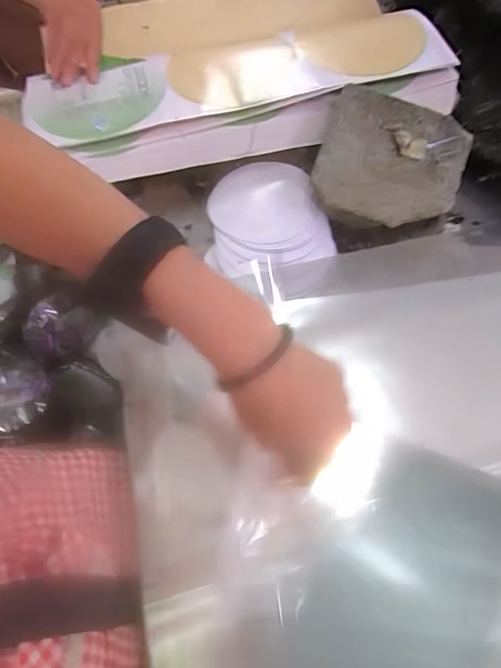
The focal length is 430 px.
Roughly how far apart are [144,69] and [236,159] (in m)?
0.157

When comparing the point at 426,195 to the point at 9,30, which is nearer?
the point at 426,195

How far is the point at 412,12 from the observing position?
56.5cm

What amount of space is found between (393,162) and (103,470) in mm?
415

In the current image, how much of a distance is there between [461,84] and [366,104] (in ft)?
0.498

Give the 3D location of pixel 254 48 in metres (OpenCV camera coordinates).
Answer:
(0.005, -0.359, 0.543)

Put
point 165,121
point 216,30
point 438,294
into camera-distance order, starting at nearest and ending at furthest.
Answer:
point 438,294
point 165,121
point 216,30

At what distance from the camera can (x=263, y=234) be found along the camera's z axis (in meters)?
0.446

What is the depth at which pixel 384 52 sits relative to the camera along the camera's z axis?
60.0cm

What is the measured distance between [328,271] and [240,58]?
0.309 m

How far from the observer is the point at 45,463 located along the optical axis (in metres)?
0.340

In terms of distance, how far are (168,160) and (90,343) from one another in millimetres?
543

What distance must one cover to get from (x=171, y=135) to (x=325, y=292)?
0.244m

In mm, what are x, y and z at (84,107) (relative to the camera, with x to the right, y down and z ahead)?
(-186, -254, 484)

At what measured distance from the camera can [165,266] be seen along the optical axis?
239 mm

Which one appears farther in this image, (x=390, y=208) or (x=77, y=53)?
(x=77, y=53)

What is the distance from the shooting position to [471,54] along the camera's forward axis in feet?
1.662

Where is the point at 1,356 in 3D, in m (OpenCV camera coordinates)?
(-0.505, 0.046, 0.877)

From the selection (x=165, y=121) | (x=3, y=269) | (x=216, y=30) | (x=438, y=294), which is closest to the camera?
(x=438, y=294)

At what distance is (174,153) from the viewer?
1.547 ft

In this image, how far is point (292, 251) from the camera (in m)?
0.443

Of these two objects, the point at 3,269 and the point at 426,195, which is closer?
the point at 426,195

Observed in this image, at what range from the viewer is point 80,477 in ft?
1.143
